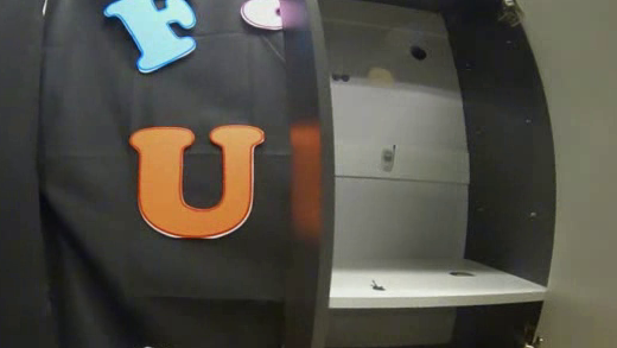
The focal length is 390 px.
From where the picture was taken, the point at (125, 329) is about 0.736 m away.
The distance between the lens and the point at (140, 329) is 0.736 m.
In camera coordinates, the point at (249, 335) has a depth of 0.770 m.
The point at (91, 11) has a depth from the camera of 0.841 m.
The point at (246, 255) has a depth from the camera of 0.797 m.
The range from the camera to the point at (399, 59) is 0.732 m.
